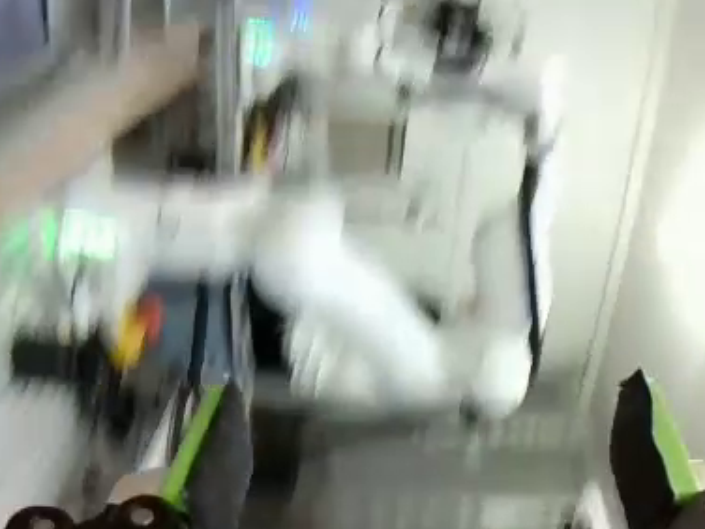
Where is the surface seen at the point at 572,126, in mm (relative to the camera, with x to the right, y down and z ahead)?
(1217, -755, 3567)

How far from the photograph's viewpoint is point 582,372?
13.868 ft

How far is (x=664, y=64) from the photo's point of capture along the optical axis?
10.791ft

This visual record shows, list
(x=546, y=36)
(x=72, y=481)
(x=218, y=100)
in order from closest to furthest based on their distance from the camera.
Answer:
(x=72, y=481) < (x=218, y=100) < (x=546, y=36)

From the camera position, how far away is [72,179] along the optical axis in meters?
0.922

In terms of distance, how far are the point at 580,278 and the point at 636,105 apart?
110.0cm

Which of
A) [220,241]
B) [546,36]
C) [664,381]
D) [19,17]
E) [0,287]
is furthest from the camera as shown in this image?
[546,36]

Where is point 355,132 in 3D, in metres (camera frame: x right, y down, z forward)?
(0.009, -0.513, 2.609)

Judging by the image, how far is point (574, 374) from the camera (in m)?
4.222

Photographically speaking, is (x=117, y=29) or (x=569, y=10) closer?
(x=117, y=29)

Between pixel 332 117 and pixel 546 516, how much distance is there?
223.1 centimetres

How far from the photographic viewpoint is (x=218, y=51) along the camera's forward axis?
188.0 centimetres

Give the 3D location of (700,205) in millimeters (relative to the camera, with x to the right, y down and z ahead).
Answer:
(1593, -253, 2828)

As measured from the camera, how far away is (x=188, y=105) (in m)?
2.811

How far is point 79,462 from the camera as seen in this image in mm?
1031

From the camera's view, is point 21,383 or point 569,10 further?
point 569,10

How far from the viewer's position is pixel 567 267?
3940 millimetres

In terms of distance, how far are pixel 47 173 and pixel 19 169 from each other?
5.4cm

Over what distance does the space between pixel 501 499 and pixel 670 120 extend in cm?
216.0

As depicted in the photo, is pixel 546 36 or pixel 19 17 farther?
pixel 546 36

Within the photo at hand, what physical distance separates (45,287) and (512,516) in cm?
291.6

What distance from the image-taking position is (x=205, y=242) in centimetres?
91.2

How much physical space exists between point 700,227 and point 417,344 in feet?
7.894
